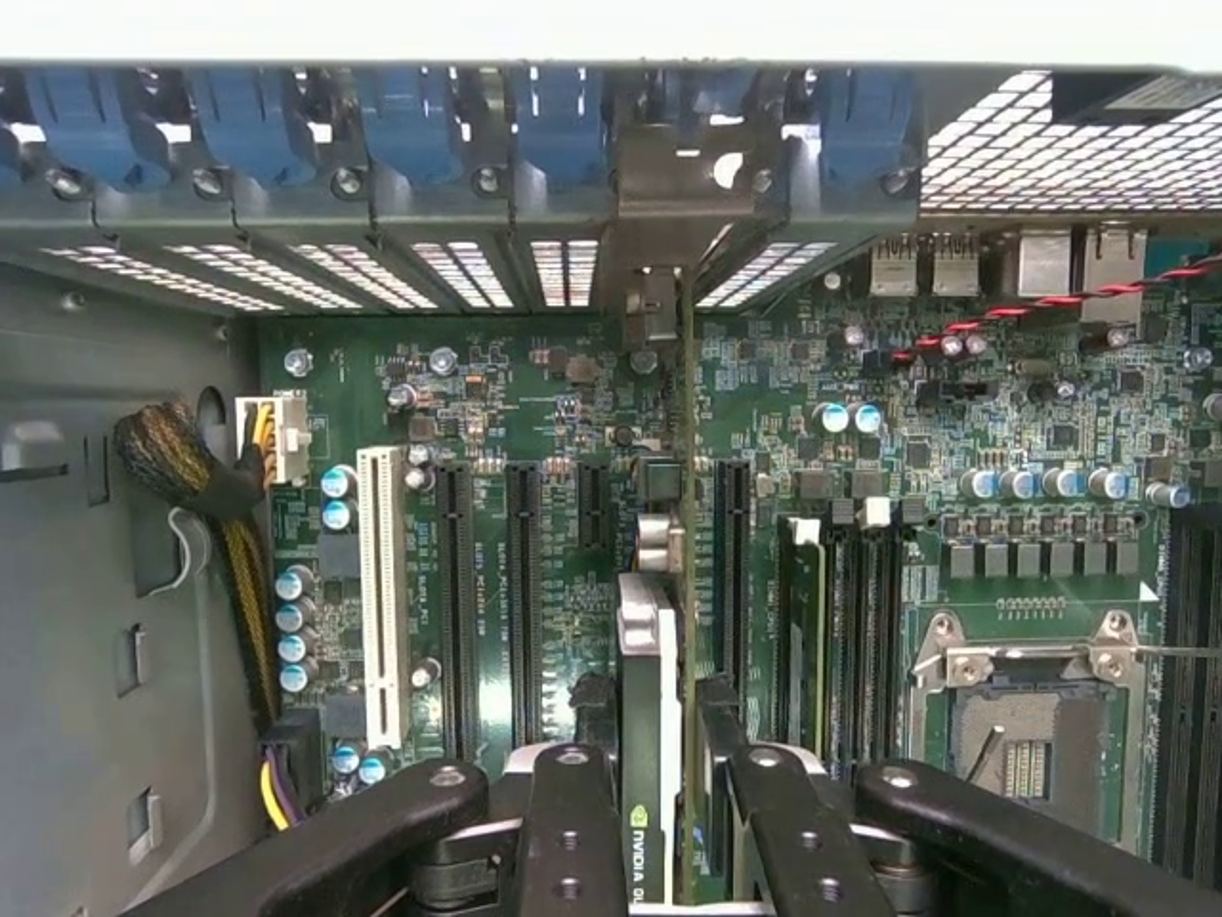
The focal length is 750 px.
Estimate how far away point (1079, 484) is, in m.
0.229
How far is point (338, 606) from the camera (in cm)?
22.3
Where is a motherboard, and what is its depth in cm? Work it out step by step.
Position in the image: (936, 514)
Endpoints: (275, 547), (1173, 571)
Span in pixels = sqrt((1173 - 275)^2 + (571 - 547)^2) = 898 px
Real span: about 27.6 cm
Depth = focal length * real span / span in pixels = 750 * 27.6 / 898 = 23.1 cm
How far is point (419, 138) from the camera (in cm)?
9.9
